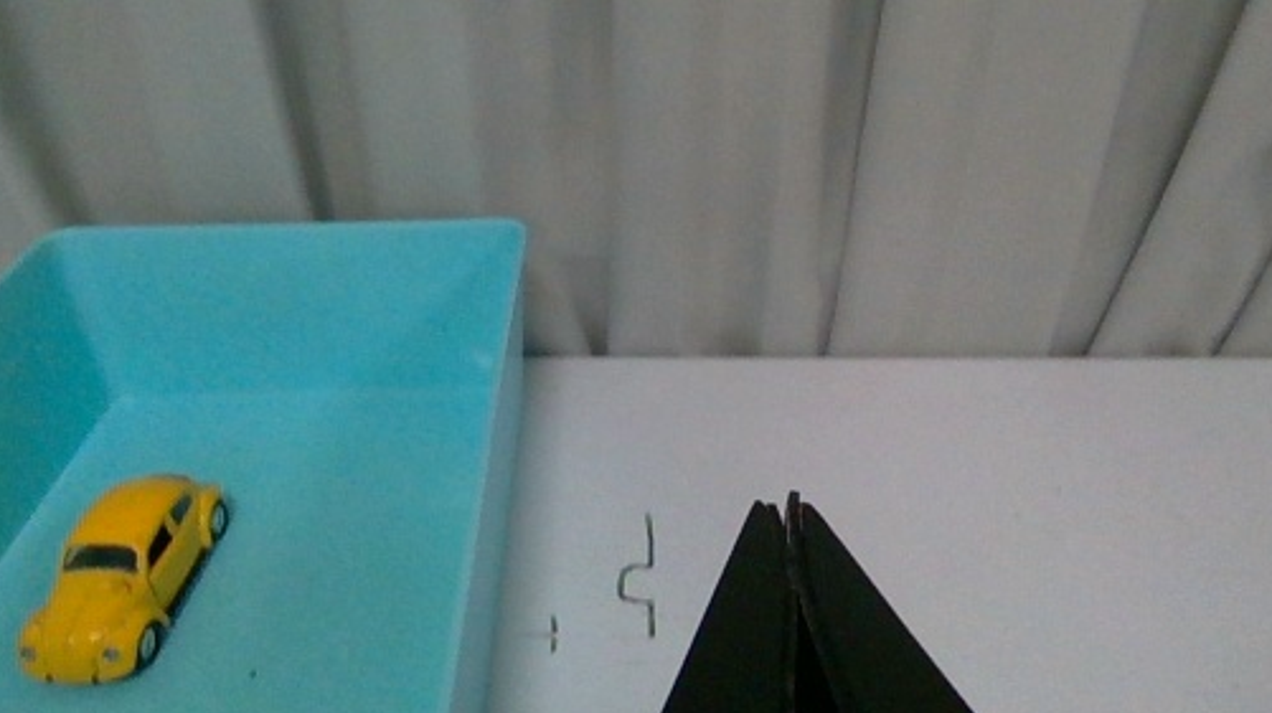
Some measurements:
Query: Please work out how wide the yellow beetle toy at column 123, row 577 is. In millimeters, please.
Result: Maybe 47 mm.
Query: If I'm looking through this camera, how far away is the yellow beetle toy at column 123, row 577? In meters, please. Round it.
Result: 0.40 m.
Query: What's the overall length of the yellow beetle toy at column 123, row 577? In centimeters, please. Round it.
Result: Estimated 9 cm.
